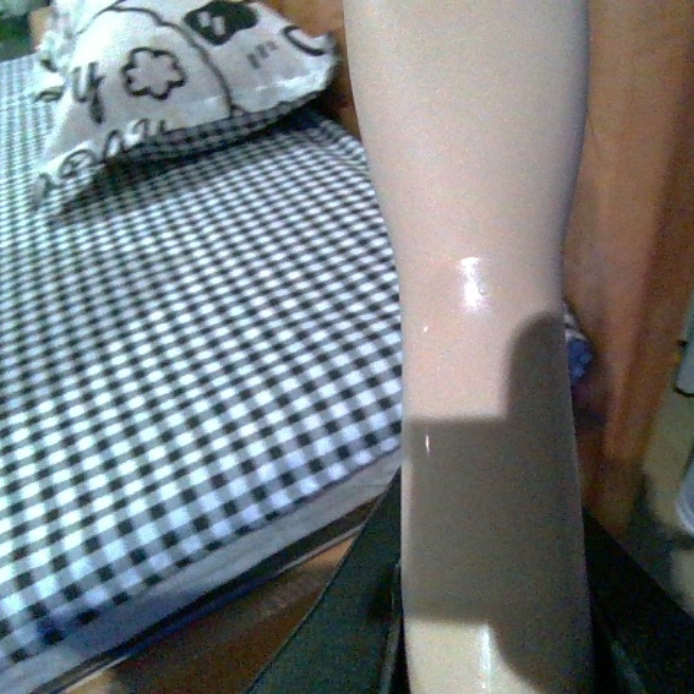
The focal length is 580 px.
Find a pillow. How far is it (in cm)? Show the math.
Pixel: (177, 78)
Endpoints: (58, 100), (305, 100)
Span in the image = 305 - 58 = 247 px
Real span ≈ 25.4 cm
Distance from the camera = focal length * real span / span in the image = 580 * 25.4 / 247 = 59.6 cm
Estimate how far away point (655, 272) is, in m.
0.380
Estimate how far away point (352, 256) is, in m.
0.520
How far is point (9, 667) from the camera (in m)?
0.326
